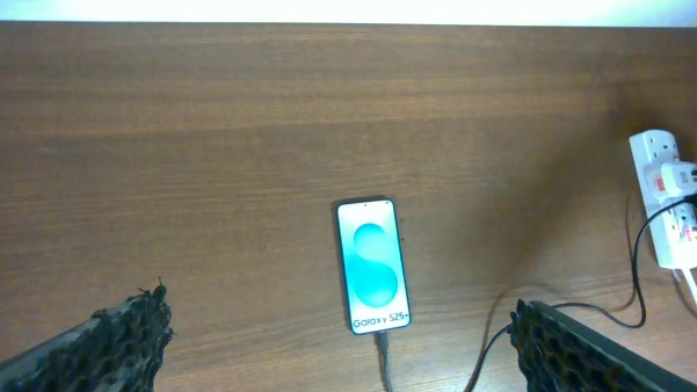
Looking down the gripper's axis, the fingertips are behind the phone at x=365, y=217 by 341 mm.
The left-right offset of the phone with respect to the end effector is 23 mm right.
